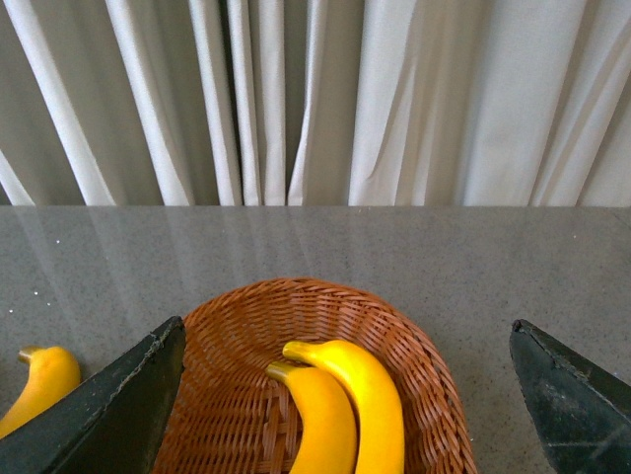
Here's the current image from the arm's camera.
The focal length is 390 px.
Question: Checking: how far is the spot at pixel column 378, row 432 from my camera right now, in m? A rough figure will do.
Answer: Somewhere near 0.26 meters.

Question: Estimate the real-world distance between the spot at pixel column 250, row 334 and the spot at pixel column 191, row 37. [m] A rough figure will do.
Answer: My estimate is 0.41 meters.

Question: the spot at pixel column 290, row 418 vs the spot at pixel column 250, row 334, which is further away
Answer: The spot at pixel column 250, row 334 lies farther out.

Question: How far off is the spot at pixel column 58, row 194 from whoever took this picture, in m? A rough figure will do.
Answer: Estimated at 0.68 meters.

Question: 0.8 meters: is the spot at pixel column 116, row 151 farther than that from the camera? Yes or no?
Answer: No.

